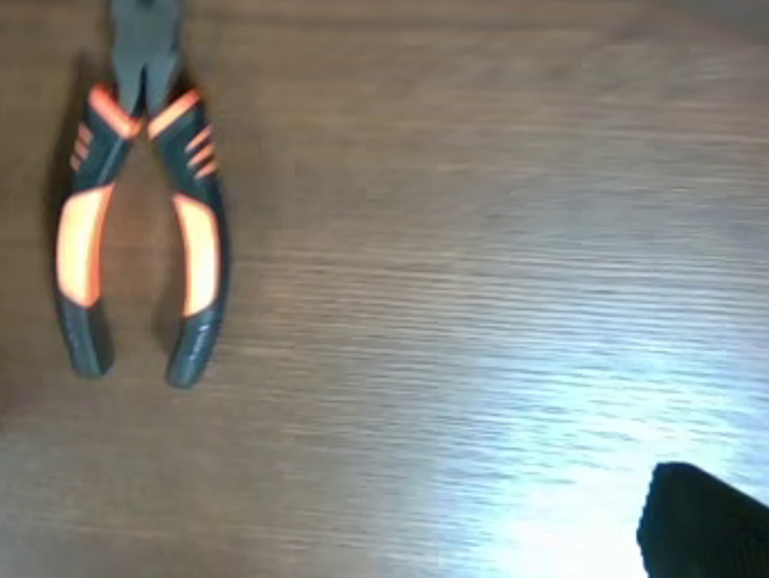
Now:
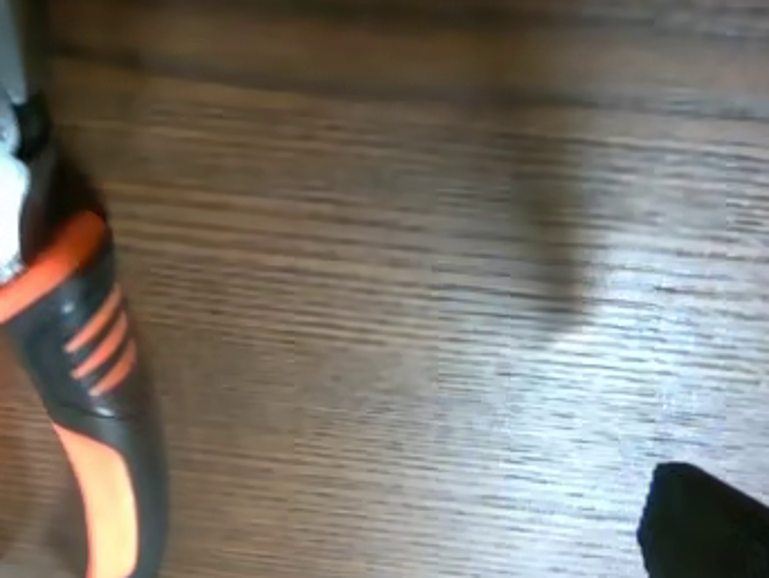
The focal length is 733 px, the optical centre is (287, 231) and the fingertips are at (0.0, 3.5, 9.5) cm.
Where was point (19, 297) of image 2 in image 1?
[166, 120]
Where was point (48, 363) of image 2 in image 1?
[176, 158]
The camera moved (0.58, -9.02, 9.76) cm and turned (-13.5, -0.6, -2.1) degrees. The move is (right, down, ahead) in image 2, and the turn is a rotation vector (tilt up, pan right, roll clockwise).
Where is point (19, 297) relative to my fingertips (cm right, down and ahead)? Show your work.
In image 1: (166, 120)
Lens distortion: small
With the camera's turn undone = (166, 120) rotated by (13.5, 0.6, 2.1) degrees = (174, -71)
Disparity in y = -71 - 297 = -368 px
Pixels from centre = -71 - 231 = -302 px
Depth = (focal length · move down - pixels from centre · move ahead) / disparity = (733 · (-9.02) - (-302) · 9.76) / (-368) = (-6611.66 - (-2947.52)) / (-368) = -3664.14 / (-368) = 10.0 cm
Right of the camera = (x - centre x) · depth / focal length = (19 - 287) · 10.0 / 733 = -3.7 cm
Down from the camera = (y - centre y) · depth / focal length = (297 - 231) · 10.0 / 733 = 0.9 cm
From the fingertips = (right, down, depth) - fingertips = (-3.7, 0.9, 10.0) - (0.0, 3.5, 9.5) = (-3.7, -2.6, 0.5) cm
Between the fingers? no
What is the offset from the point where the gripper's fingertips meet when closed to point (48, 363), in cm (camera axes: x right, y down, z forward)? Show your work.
In image 1: (176, 158)
Lens distortion: small
With the camera's turn undone = (176, 158) rotated by (13.5, 0.6, 2.1) degrees = (184, -28)
Disparity in y = -28 - 363 = -391 px
Pixels from centre = -28 - 231 = -259 px
Depth = (focal length · move down - pixels from centre · move ahead) / disparity = (733 · (-9.02) - (-259) · 9.76) / (-391) = (-6611.66 - (-2527.84)) / (-391) = -4083.82 / (-391) = 10.4 cm
Right of the camera = (x - centre x) · depth / focal length = (48 - 287) · 10.4 / 733 = -3.4 cm
Down from the camera = (y - centre y) · depth / focal length = (363 - 231) · 10.4 / 733 = 1.9 cm
From the fingertips = (right, down, depth) - fingertips = (-3.4, 1.9, 10.4) - (0.0, 3.5, 9.5) = (-3.4, -1.6, 0.9) cm
Between the fingers? maybe
